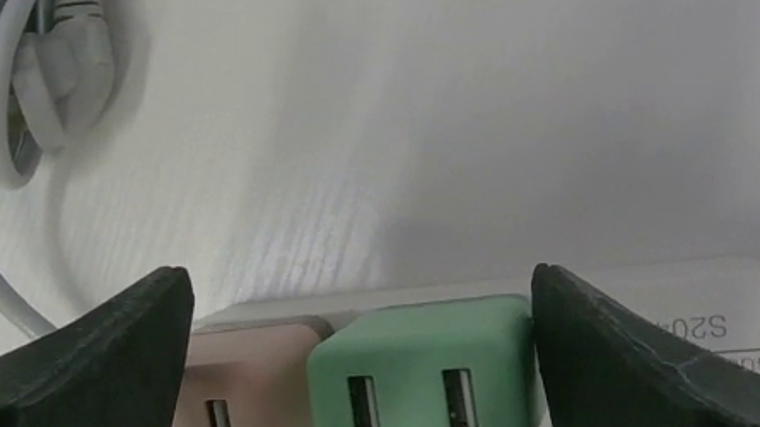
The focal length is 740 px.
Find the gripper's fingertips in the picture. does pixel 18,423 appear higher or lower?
Lower.

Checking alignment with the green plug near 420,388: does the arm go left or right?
Right.

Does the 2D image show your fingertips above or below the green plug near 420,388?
Above.

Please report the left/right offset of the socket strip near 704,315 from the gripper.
Right 8 cm.

